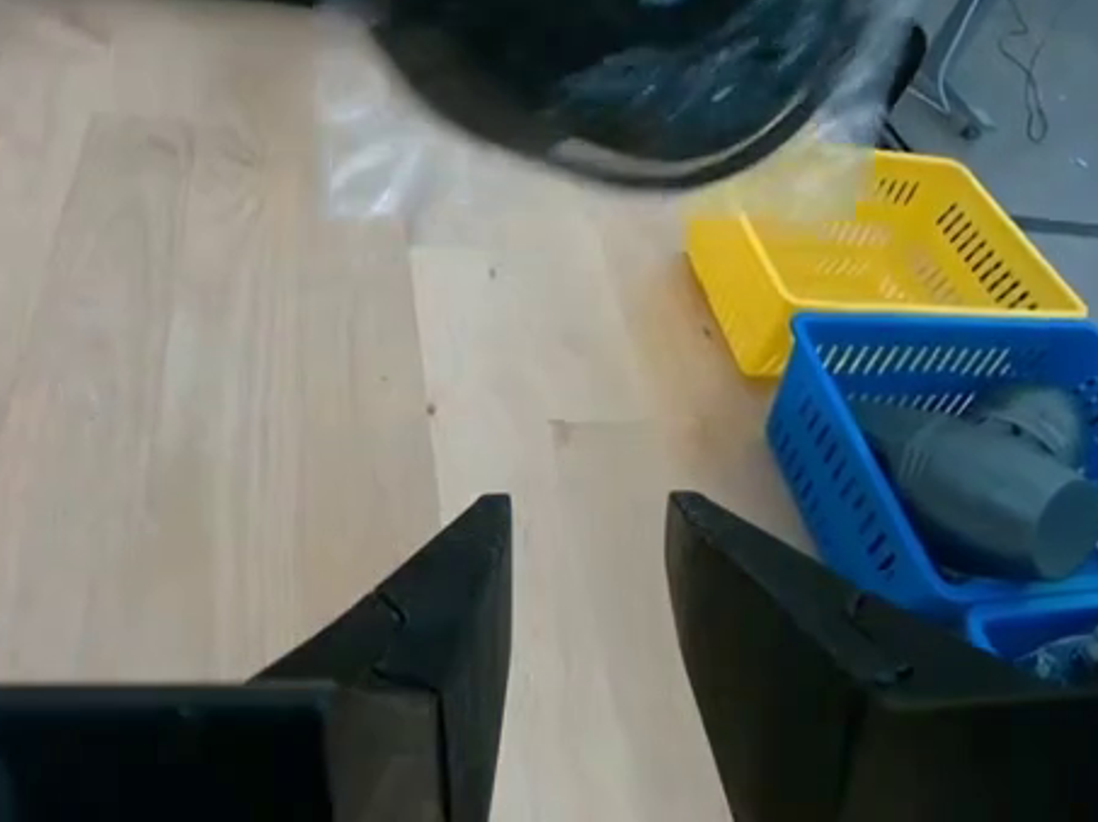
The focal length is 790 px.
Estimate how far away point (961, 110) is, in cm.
263.5
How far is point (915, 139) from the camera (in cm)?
249.0
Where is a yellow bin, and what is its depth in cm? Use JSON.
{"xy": [929, 253], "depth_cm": 40.2}
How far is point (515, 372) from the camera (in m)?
0.316
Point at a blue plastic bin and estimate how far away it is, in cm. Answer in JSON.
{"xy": [924, 362], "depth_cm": 31.4}
